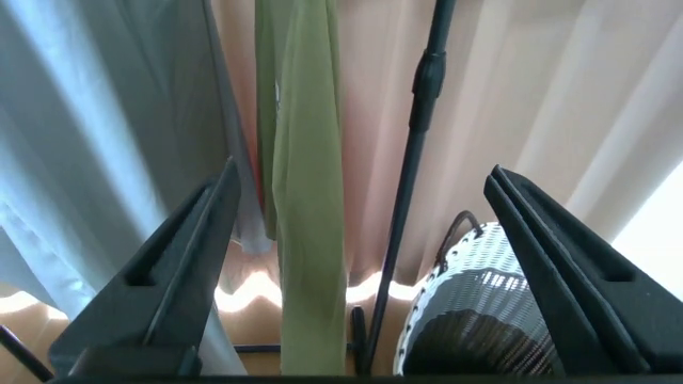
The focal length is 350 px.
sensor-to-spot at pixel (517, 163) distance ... 83.8 cm.
